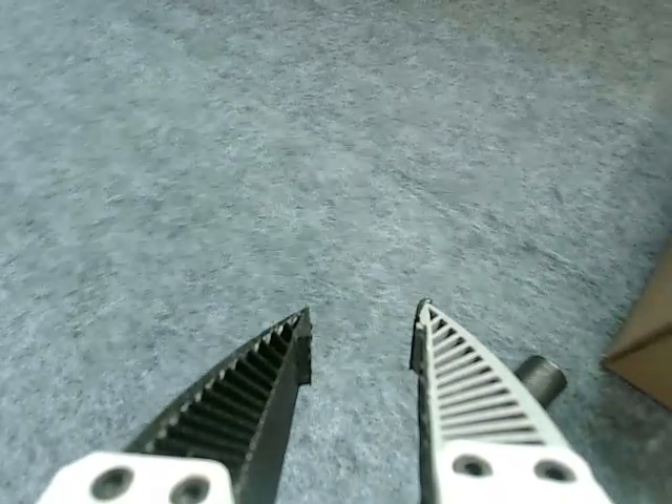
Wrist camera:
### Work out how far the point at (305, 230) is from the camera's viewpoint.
23.0 centimeters

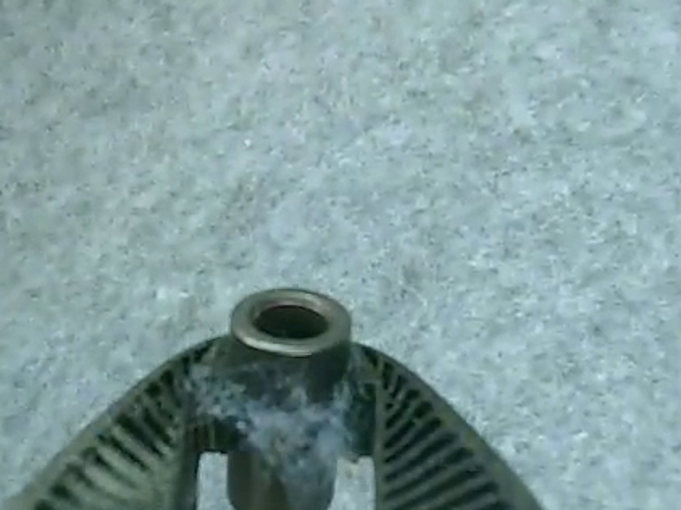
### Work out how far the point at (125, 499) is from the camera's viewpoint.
8.8 centimeters

